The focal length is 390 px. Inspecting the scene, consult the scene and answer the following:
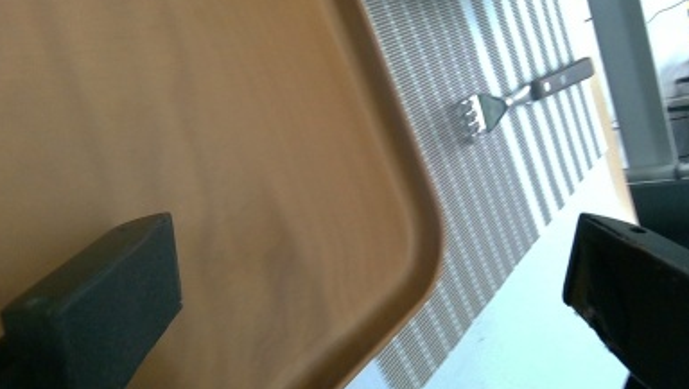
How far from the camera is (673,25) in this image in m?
2.742

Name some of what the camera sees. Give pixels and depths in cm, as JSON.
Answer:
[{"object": "fork", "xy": [510, 99], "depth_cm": 24.5}, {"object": "mat", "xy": [483, 210], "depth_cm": 21.9}]

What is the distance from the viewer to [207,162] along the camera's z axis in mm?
121

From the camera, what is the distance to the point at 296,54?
0.143 meters

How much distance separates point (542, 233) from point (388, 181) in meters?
0.150

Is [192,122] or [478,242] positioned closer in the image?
[192,122]

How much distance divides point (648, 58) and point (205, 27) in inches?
103.54

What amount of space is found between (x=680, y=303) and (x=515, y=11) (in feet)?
0.795

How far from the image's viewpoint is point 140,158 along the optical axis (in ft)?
0.358

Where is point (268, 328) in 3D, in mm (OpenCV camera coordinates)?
(-26, 45, 130)

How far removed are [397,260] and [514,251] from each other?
10.6 cm

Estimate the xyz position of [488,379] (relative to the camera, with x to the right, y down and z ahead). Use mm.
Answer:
(79, 101, 213)

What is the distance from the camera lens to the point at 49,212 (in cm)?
9.5

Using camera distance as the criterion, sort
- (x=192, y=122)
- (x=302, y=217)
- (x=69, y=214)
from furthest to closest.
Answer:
(x=302, y=217), (x=192, y=122), (x=69, y=214)

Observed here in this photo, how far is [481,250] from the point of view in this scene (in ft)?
0.706

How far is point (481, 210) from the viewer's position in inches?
8.56

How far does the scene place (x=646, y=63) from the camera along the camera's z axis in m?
2.093

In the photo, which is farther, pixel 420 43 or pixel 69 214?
pixel 420 43
